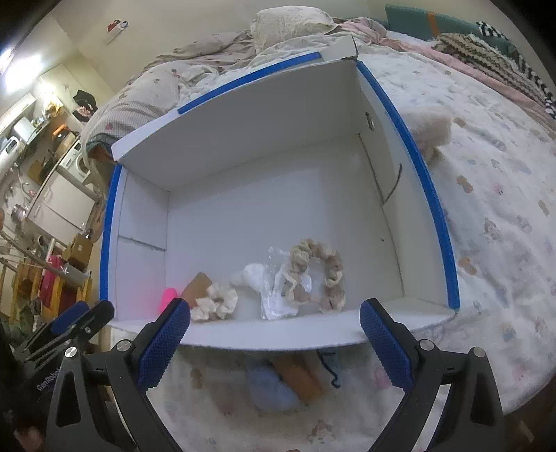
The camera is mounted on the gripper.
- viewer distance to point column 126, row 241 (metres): 0.24
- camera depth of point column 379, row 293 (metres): 0.20
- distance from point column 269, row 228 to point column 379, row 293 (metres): 0.15
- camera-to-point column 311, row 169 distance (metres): 0.26
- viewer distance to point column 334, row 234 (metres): 0.23
